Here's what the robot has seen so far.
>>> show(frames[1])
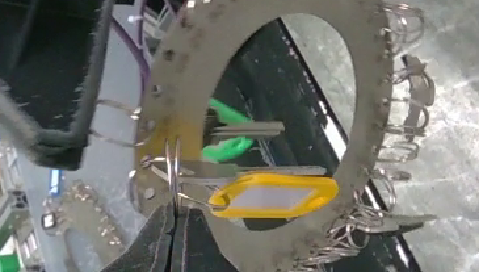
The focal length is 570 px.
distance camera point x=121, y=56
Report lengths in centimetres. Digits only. 62.4
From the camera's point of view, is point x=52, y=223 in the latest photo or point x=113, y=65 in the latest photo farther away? point x=52, y=223 in the latest photo
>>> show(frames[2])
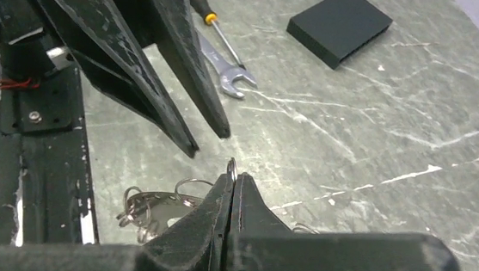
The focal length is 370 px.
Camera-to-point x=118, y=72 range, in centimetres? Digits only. 17.0
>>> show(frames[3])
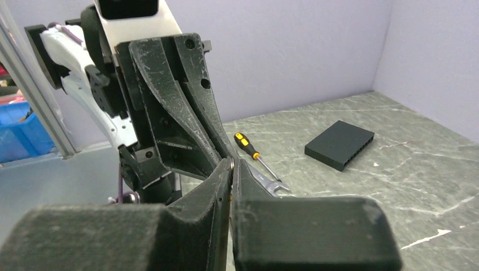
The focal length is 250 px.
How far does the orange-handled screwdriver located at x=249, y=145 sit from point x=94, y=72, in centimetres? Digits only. 38.8
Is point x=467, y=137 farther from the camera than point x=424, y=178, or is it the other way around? point x=467, y=137
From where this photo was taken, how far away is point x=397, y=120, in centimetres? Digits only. 69.8
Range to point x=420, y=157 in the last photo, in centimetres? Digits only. 56.0
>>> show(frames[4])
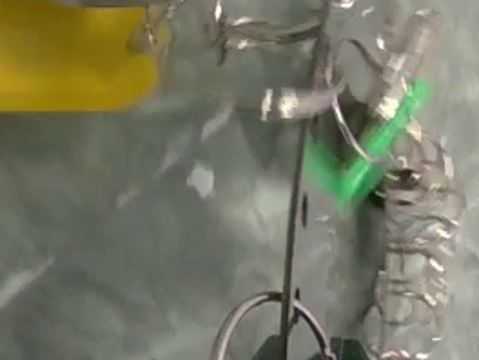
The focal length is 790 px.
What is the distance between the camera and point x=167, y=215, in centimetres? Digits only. 17.2
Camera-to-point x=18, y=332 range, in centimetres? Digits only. 15.3
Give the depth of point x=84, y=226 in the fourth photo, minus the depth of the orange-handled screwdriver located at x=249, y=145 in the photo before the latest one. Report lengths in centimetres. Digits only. -46.1
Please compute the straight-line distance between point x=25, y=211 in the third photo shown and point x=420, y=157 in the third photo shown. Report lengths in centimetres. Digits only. 88.0
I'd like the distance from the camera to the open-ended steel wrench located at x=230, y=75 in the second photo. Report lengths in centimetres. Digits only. 50.3
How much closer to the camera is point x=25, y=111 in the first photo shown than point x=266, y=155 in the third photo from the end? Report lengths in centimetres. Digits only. 30.2
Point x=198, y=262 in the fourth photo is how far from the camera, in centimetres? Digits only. 17.9
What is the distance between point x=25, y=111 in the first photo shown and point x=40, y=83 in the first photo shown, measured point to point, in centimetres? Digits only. 1.4
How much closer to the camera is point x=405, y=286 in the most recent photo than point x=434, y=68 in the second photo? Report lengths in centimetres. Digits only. 38.3
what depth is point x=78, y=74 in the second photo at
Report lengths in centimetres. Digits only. 46.4
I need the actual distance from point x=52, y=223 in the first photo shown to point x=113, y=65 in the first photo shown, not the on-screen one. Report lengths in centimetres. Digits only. 24.6
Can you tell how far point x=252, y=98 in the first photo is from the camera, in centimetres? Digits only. 47.6
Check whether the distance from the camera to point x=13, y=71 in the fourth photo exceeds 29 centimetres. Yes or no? no
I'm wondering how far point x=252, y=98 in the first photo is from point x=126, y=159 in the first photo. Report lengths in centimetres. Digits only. 20.2
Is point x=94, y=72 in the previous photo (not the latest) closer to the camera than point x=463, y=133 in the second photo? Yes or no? yes
